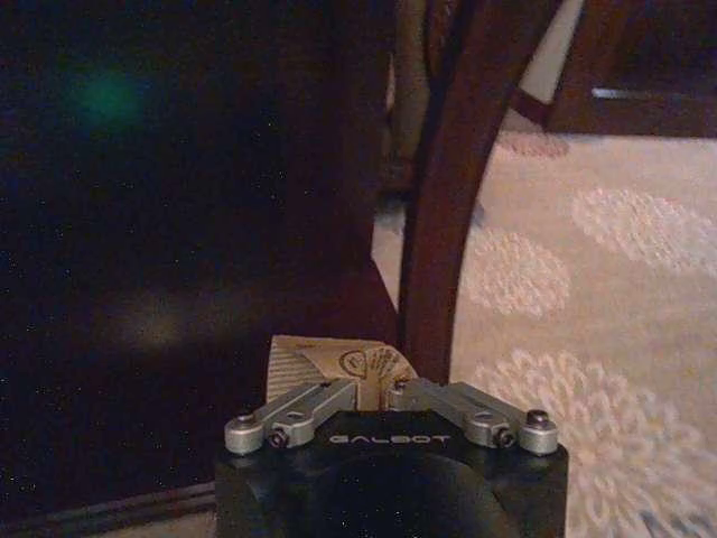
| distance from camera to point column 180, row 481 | 583 millimeters. |
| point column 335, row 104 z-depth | 686 millimeters. |
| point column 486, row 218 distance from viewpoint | 1231 millimeters. |
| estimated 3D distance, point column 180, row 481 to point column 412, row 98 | 932 millimeters. |
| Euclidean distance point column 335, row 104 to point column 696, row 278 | 1000 millimeters. |
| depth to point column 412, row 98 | 1063 millimeters. |
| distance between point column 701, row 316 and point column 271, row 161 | 990 millimeters. |
